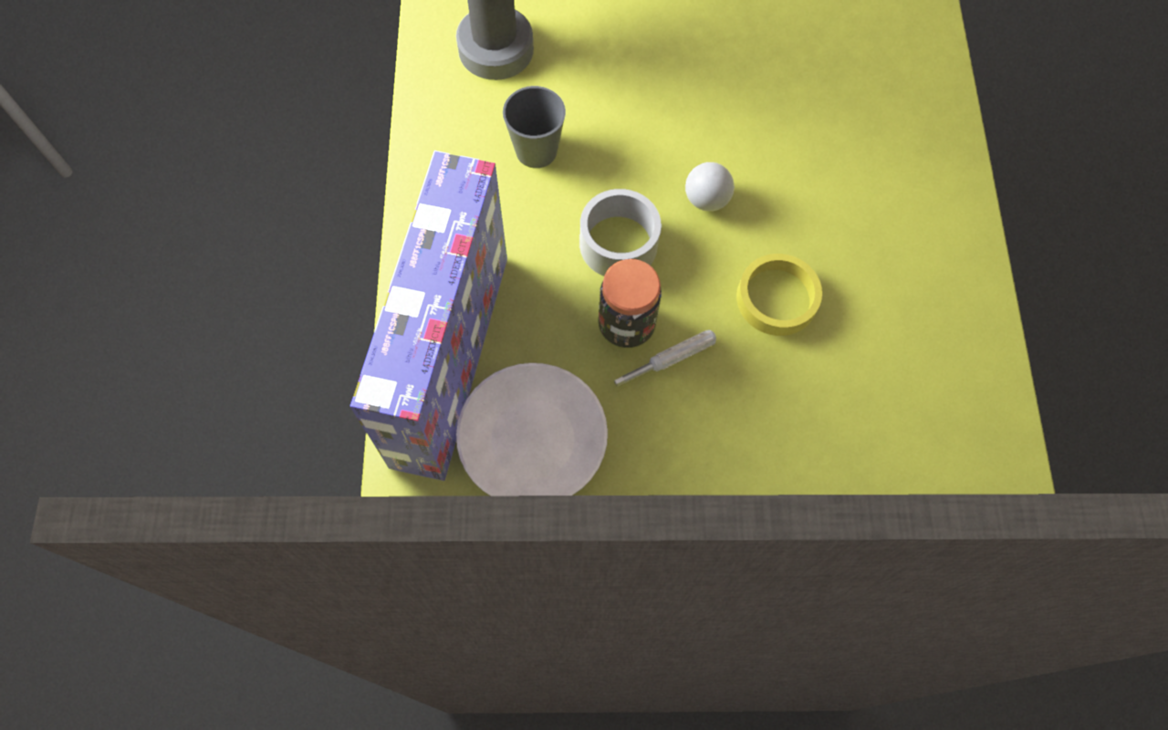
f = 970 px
Please estimate how far the cup near (535, 119) lies from pixel (815, 275). Give it in millimeters. Answer in JSON.
Answer: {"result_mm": 383}
Which of the cup near (535, 119) and the box near (434, 318) is the camera farther from? Answer in JSON.
Answer: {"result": "cup"}
distance from camera to the ball near (710, 186)? Give it in millimeters. Answer in JSON.
Answer: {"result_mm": 1117}
For this image, is the camera closer to pixel (627, 194) or not, when compared with pixel (196, 551)? Answer in JSON.
Answer: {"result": false}
Please report the distance between the lens and the plate near (531, 432). Give it in millimeters. Answer in JSON.
Answer: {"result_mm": 1053}
